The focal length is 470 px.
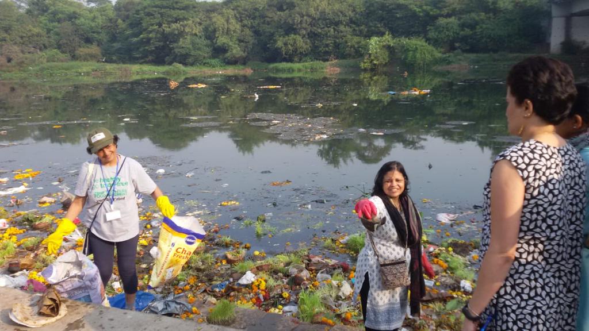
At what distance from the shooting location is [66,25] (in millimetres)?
56188

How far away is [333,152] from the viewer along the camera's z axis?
8.89 metres

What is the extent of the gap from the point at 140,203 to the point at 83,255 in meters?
3.19

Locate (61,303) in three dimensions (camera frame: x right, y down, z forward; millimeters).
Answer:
(-1399, 826, 2830)

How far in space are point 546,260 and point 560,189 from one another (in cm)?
27

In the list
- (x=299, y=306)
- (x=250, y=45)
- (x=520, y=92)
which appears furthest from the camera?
(x=250, y=45)

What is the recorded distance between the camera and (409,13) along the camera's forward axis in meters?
40.7

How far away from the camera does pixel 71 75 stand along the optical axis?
42.1m

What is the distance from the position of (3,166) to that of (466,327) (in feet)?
30.4

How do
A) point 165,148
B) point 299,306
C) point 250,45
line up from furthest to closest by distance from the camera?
1. point 250,45
2. point 165,148
3. point 299,306

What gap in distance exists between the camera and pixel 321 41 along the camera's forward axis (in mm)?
44156

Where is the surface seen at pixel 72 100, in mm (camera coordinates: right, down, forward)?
(-9682, -2843, 20547)

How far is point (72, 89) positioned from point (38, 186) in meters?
21.5

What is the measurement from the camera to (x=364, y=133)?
1050 centimetres

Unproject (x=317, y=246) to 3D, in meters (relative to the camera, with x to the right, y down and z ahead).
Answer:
(0.23, 0.83, 4.85)

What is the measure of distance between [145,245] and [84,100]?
57.5 ft

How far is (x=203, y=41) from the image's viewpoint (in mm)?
49812

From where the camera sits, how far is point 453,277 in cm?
388

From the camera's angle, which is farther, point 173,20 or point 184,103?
point 173,20

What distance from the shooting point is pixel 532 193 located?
1.60 meters

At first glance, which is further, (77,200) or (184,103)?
(184,103)

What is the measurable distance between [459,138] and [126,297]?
25.8ft

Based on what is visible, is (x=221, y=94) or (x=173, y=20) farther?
(x=173, y=20)
